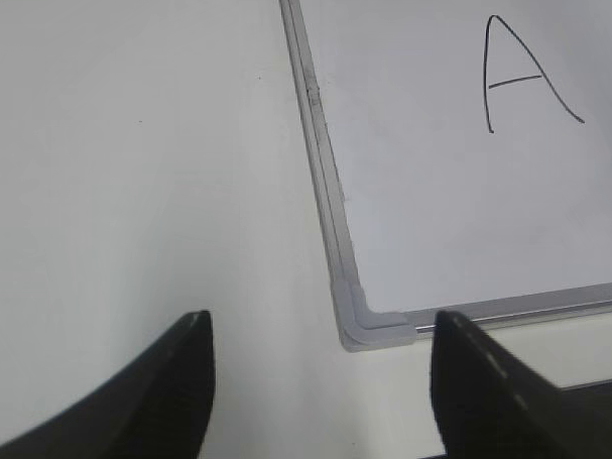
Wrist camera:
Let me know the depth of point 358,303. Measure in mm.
354 millimeters
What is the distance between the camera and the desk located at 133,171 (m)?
0.422 meters
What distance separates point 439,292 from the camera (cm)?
35.8 centimeters
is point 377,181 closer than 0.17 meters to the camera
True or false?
False
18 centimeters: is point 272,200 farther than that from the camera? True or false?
True
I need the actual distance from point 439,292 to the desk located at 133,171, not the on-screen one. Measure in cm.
26.7 centimeters
